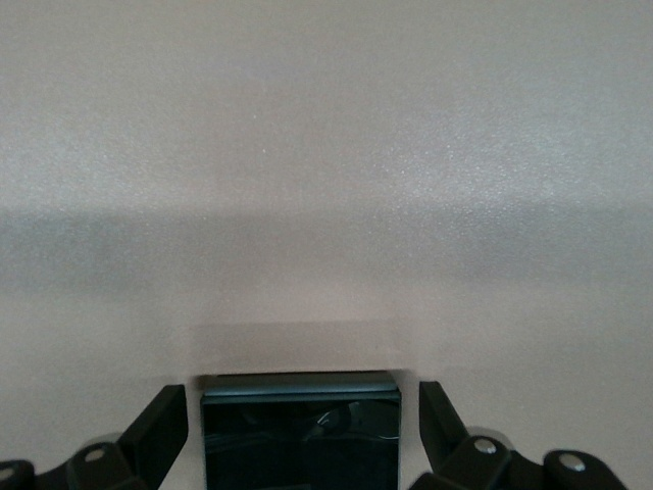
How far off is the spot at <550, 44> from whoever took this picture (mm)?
That's 148 mm.

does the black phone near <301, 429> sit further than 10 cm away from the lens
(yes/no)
yes

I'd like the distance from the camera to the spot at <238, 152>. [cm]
Looks like 14.6 cm.

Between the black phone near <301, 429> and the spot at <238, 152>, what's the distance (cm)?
Looks like 10.2 cm.

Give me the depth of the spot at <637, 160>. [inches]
6.1 in, roughly.

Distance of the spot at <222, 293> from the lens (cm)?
15.0 cm, roughly.

